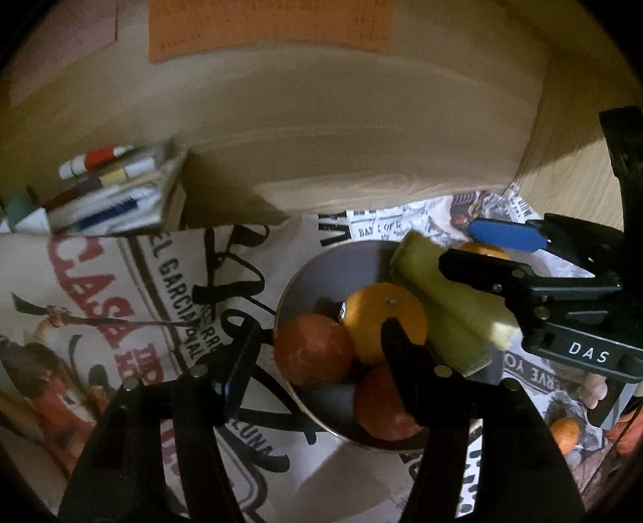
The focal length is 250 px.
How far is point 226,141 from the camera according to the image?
0.605ft

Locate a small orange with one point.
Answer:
(565, 433)

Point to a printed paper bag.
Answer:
(101,306)

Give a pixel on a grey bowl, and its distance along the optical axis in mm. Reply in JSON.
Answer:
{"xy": [322, 278], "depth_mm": 212}

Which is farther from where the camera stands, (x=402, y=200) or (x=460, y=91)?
(x=402, y=200)

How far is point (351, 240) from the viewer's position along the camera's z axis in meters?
0.28

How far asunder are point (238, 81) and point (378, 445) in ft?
0.89

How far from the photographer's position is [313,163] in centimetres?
22.8

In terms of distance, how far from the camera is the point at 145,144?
5.98 inches

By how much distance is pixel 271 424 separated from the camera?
0.14 meters

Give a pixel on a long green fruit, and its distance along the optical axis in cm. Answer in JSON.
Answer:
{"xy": [446, 306], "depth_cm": 15.2}

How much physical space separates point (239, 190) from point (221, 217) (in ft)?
0.12

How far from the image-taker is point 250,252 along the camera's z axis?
19.6 centimetres

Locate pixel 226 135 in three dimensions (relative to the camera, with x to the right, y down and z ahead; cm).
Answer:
(-8.1, -10.5, 18.0)

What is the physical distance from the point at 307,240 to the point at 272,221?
44mm

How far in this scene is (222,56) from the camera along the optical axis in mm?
130

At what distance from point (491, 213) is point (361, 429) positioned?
39.8cm

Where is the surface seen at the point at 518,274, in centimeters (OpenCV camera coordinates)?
(9.0, 0.7, 8.7)

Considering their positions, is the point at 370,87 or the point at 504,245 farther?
the point at 370,87

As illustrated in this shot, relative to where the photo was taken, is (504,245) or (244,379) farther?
(504,245)

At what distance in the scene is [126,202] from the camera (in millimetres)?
99
